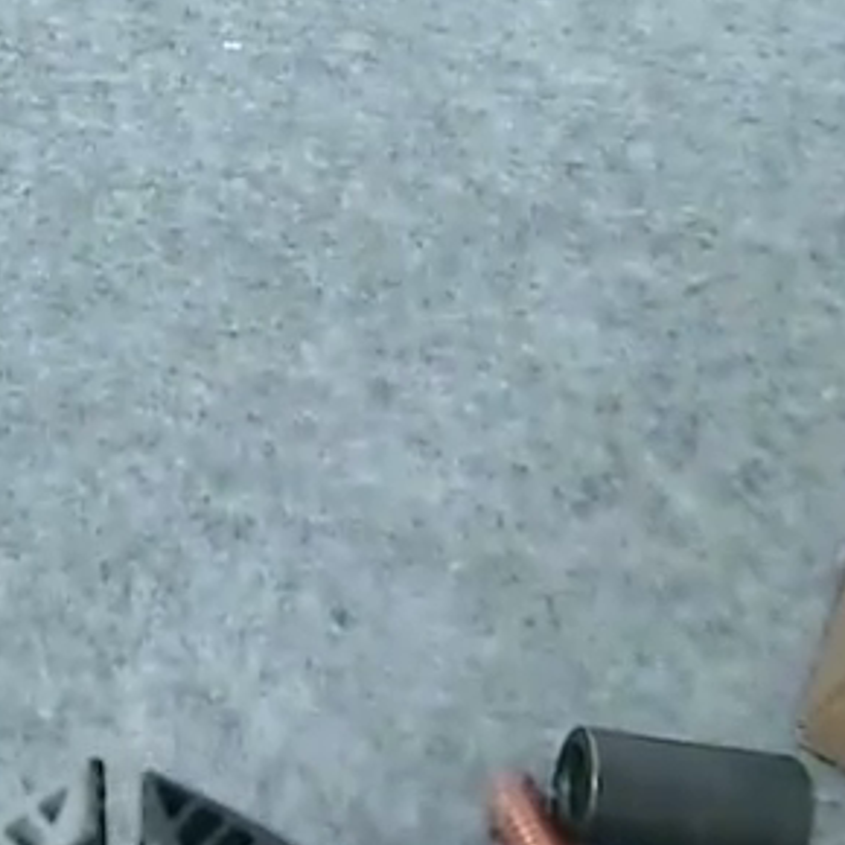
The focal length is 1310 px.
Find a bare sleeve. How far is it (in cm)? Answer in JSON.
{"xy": [686, 799], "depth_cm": 19.1}
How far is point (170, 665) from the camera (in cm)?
20.6
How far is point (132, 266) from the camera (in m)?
0.250
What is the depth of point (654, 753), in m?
0.193
